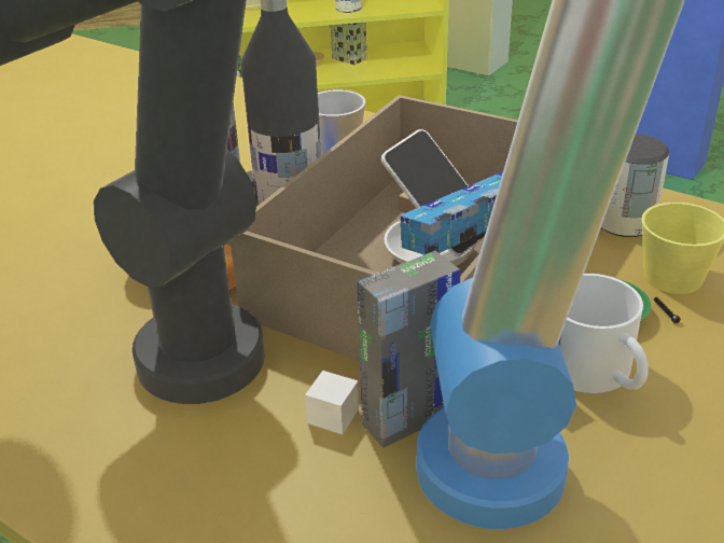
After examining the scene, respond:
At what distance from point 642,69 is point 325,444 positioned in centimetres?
46.5

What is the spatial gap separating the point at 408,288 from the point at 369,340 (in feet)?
0.22

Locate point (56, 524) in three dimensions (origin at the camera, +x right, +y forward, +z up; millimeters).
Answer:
(-273, 805, -226)

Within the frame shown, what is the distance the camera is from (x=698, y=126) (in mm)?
2615

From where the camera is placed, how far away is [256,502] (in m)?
0.82

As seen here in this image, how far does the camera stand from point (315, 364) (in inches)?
38.38

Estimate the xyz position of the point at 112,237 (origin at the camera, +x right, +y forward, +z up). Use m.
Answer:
(-0.236, 0.856, 0.032)

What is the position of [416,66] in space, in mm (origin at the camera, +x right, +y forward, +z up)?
(172, 2917, 651)

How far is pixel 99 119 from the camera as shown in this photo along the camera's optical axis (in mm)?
1489

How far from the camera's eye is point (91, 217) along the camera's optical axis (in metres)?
1.24

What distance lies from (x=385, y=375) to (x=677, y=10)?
395 mm

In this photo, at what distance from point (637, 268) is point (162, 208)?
58.8cm

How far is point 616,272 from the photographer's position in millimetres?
1100

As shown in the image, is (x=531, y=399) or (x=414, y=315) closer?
(x=531, y=399)

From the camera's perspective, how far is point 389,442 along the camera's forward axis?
2.866 ft

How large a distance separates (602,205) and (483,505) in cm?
28.2

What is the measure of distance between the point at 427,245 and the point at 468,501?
1.056 feet

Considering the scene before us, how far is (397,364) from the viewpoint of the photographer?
824 millimetres

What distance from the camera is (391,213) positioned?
1.22m
